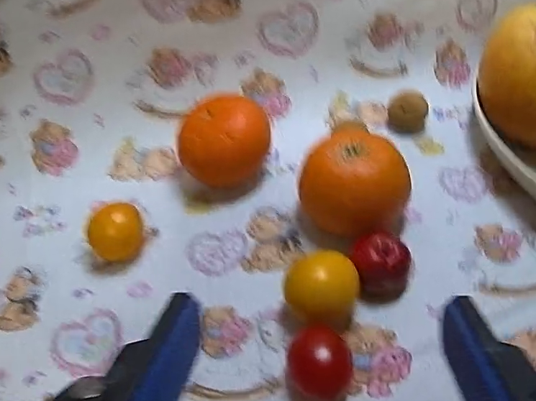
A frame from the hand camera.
Query: Measured side to side, is the small red fruit at pixel (317,353) larger than 0.4 inches? Return a boolean.
Result: True
Query: Guess how far the small red fruit at pixel (317,353) is from the lens. (in inches) Digits only.
Result: 5.6
